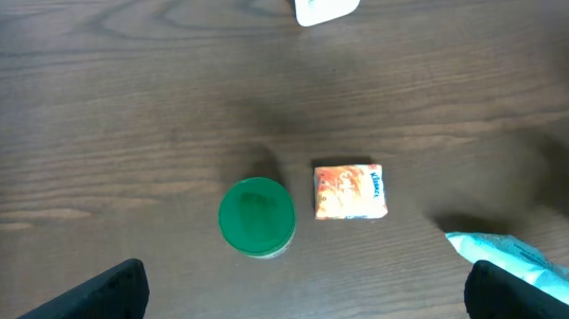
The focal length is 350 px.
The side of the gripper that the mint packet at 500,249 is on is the right.
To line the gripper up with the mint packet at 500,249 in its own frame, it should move 6.7 in to the right and 5.1 in down.
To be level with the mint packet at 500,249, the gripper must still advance 6.3 in.
